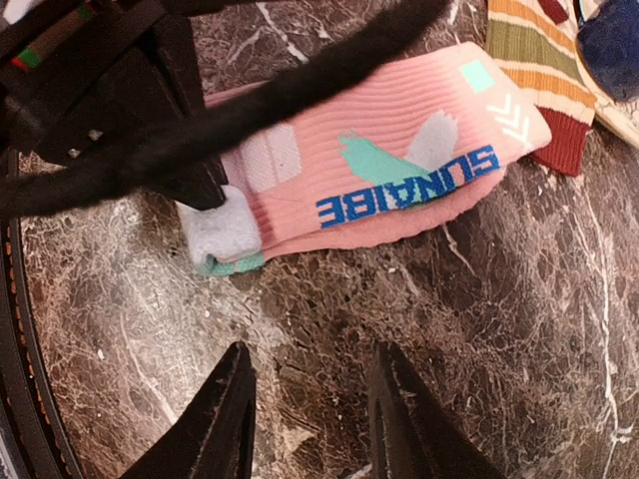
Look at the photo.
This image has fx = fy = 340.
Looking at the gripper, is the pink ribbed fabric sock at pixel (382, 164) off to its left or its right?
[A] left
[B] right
[B]

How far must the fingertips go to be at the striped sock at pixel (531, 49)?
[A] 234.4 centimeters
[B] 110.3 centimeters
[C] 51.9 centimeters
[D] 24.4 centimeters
[D]

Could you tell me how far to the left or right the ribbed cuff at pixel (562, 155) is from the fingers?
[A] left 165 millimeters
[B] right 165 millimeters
[B]

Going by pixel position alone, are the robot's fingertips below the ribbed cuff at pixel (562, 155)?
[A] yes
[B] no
[A]

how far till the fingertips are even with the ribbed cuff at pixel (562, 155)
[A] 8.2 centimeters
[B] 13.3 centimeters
[B]

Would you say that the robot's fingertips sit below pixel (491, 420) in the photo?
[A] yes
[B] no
[B]

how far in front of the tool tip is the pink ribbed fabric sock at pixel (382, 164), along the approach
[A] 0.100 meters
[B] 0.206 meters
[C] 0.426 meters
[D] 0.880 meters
[A]

